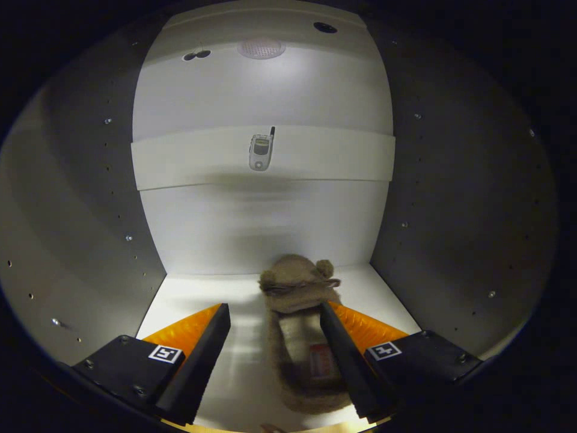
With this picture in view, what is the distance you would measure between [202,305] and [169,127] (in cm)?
26.9

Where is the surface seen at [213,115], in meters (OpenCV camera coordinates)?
(-0.087, -0.141, 0.195)

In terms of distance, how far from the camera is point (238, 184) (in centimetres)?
23.4

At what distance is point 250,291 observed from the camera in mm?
254

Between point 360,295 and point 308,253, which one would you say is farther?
point 308,253

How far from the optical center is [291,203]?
0.254 meters

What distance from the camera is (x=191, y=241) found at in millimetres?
257

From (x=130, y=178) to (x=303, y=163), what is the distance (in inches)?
9.02

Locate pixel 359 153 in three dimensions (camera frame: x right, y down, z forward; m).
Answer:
(0.094, -0.095, 0.236)

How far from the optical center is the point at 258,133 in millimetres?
212

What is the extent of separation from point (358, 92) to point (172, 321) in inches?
16.53

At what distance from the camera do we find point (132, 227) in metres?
0.198

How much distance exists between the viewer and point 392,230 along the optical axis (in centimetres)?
24.8

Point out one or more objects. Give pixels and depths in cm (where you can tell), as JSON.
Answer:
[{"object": "small handset", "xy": [261, 151], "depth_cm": 22.2}, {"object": "shoe cabinet", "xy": [85, 240]}, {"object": "flat white shelf", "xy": [187, 159], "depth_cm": 21.1}]

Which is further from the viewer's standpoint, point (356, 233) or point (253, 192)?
point (356, 233)

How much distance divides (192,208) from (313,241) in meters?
0.177

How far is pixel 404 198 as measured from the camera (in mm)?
221

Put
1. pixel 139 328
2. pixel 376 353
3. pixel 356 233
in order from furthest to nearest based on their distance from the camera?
pixel 356 233
pixel 139 328
pixel 376 353
